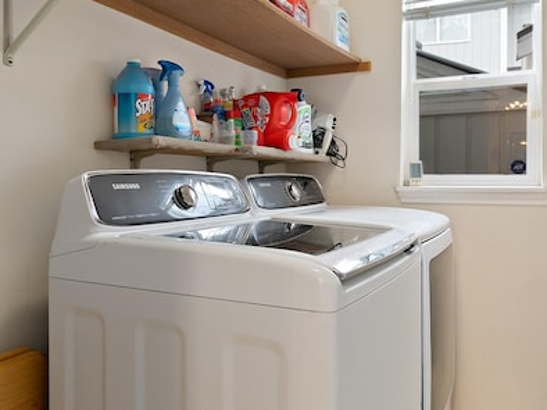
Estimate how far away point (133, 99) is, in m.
1.408
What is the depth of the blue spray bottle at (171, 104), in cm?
149.1
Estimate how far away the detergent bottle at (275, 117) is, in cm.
194.5
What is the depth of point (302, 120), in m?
2.061
